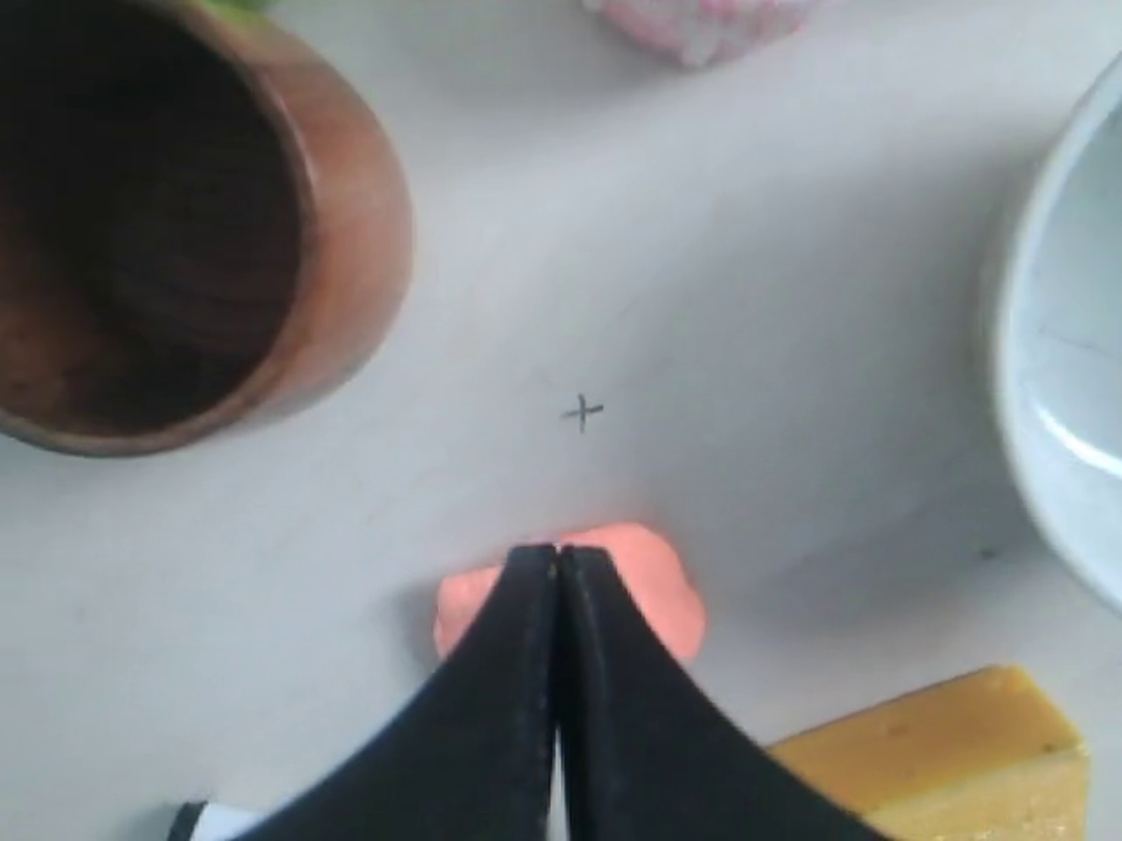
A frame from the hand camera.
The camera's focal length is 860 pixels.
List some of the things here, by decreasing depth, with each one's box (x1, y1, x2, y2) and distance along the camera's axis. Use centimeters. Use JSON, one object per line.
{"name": "pink eraser", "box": [433, 524, 707, 661], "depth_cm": 19.8}
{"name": "white bowl", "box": [985, 60, 1122, 610], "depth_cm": 19.0}
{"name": "yellow block", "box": [773, 668, 1089, 841], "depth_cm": 18.5}
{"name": "brown wooden cup", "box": [0, 0, 412, 456], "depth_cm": 18.5}

